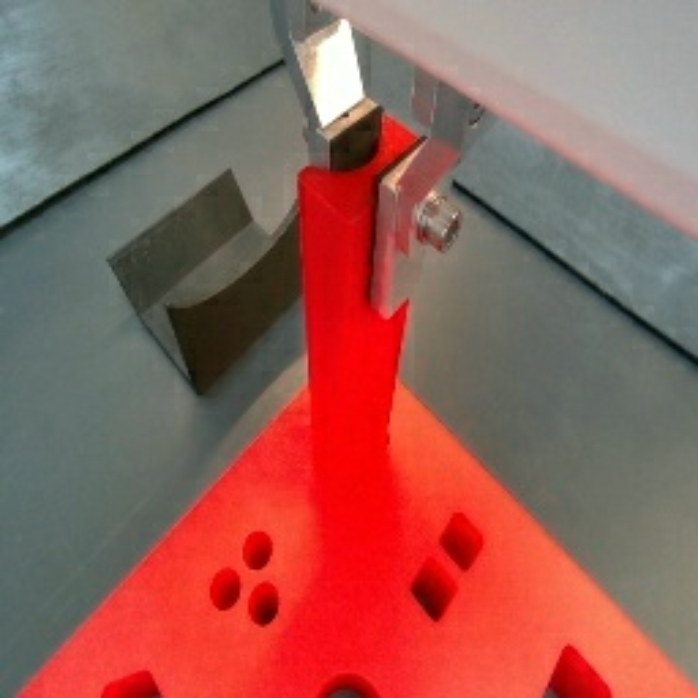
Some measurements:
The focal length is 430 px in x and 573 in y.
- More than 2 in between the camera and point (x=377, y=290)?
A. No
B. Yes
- B.
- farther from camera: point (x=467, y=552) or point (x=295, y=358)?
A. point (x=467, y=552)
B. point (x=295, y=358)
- B.
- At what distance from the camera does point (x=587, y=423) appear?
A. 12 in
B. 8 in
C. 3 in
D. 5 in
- A.
